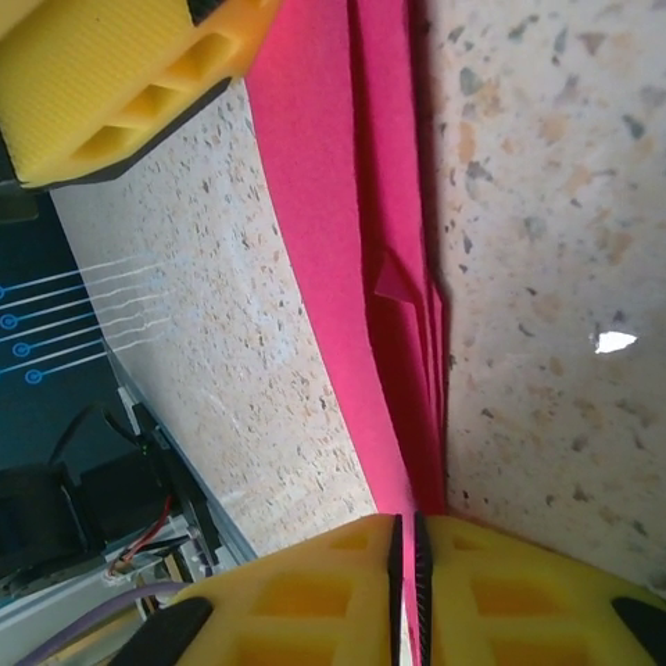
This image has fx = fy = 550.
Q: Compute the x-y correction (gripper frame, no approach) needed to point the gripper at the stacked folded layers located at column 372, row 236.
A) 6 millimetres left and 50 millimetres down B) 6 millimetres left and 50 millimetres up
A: B
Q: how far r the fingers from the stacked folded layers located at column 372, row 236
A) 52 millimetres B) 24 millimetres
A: A
